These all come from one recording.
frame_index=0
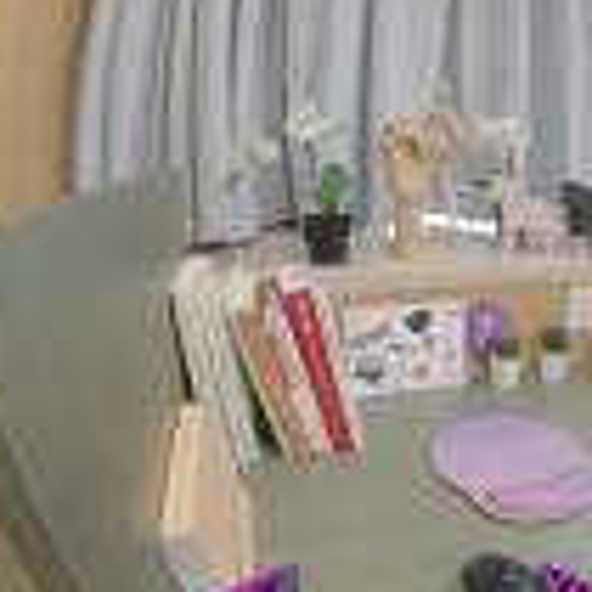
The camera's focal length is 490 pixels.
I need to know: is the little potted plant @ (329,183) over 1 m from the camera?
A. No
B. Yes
A. No
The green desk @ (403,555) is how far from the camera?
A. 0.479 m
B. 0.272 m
A. 0.479 m
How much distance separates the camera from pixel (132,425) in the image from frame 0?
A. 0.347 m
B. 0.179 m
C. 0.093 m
A. 0.347 m
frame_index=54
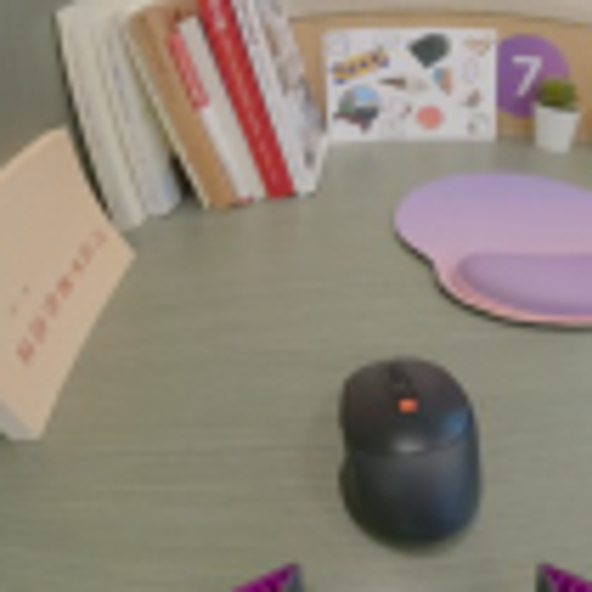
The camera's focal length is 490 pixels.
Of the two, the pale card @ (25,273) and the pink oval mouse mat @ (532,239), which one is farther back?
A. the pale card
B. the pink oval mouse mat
B. the pink oval mouse mat
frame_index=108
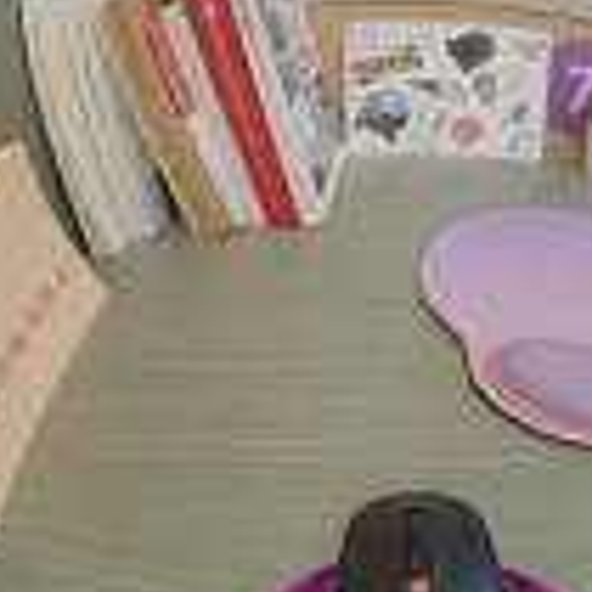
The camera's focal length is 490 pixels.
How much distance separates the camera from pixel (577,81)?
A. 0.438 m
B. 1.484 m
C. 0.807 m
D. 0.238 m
A. 0.438 m
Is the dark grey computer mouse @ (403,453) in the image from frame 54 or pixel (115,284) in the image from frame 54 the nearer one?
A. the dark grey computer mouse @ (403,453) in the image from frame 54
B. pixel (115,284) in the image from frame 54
A. the dark grey computer mouse @ (403,453) in the image from frame 54
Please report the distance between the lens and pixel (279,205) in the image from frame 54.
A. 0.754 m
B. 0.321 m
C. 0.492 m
C. 0.492 m
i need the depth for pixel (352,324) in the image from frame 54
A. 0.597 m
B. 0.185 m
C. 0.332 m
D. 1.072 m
C. 0.332 m
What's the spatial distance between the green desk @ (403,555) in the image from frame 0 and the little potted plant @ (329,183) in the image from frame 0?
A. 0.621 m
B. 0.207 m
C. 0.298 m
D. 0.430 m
A. 0.621 m
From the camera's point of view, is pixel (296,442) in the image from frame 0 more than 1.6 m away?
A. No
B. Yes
A. No
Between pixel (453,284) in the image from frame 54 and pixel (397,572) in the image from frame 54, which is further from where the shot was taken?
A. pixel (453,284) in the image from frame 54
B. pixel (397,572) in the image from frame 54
A. pixel (453,284) in the image from frame 54
